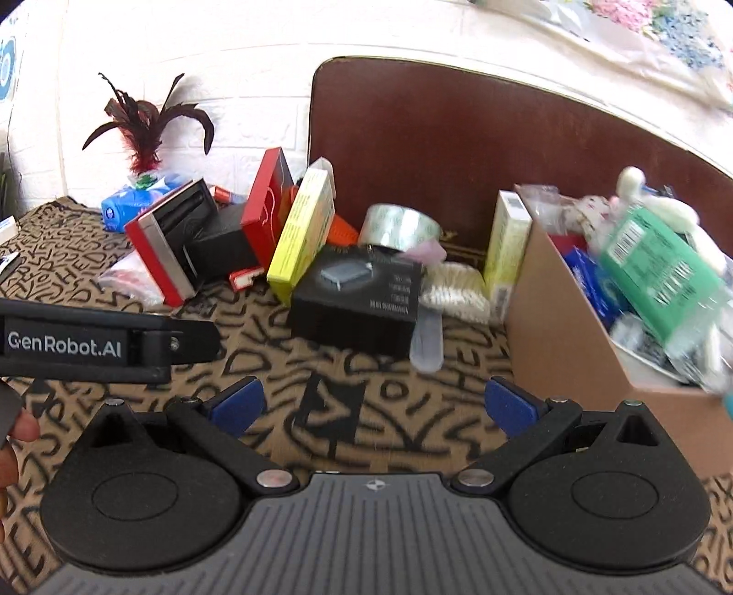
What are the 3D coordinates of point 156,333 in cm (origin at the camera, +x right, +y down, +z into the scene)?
(-6.4, 1.1, 8.5)

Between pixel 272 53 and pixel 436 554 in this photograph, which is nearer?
pixel 436 554

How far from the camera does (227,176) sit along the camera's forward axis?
0.47 metres

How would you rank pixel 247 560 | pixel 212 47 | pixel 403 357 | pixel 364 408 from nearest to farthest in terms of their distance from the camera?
pixel 247 560
pixel 364 408
pixel 403 357
pixel 212 47

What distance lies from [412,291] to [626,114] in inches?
14.99

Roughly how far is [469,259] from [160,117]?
493 mm

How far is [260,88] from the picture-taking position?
15.22 inches

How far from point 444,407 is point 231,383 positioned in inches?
6.47

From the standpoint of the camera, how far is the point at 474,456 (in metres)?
0.21

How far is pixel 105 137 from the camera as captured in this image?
45.2cm

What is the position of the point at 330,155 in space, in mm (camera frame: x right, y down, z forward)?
(-58, -182, 413)

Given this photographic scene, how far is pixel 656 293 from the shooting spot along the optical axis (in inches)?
5.58

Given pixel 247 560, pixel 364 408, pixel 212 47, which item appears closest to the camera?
pixel 247 560

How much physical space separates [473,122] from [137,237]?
0.38m

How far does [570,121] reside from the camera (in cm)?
32.1

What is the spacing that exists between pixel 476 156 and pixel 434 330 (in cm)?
22.0

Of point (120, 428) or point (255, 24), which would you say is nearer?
point (120, 428)

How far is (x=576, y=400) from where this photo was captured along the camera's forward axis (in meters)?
0.16

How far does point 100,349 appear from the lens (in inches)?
2.76

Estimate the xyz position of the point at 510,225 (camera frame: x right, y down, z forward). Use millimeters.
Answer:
(118, -63, 281)

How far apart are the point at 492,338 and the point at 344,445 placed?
0.594 feet

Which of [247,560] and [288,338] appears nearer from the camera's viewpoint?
[247,560]

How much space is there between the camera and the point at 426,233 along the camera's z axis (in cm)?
36.3
